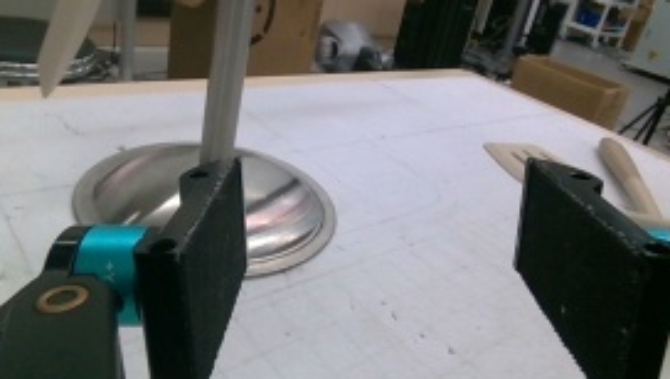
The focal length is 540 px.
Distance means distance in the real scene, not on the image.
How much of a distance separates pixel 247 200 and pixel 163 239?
0.781ft

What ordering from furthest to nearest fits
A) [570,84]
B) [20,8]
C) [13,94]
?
[570,84] > [20,8] > [13,94]

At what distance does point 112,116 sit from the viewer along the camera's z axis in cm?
39.2

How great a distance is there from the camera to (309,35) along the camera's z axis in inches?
76.12

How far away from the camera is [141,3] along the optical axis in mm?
2335

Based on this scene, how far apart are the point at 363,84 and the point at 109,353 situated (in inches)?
21.78

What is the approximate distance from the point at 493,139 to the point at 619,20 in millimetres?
4790

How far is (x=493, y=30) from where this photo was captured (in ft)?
11.74

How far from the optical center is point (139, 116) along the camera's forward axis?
402 millimetres

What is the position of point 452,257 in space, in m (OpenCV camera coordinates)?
(0.069, 0.040, 0.318)

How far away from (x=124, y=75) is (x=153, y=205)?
6.308 ft

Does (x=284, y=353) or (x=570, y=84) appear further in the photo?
(x=570, y=84)

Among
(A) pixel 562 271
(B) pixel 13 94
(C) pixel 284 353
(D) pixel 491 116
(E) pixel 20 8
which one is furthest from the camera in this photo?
(E) pixel 20 8

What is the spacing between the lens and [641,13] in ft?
14.45

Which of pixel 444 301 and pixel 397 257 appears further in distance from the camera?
pixel 397 257

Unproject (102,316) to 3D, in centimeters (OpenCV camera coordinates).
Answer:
(-2.8, 1.5, 6.3)

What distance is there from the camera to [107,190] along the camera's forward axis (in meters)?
0.30

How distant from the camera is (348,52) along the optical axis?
250.9cm

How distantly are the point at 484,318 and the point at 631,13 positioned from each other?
5.04 m

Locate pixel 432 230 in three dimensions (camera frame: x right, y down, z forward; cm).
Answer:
(6.2, 2.6, 34.2)

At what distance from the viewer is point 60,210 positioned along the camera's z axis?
0.28 m
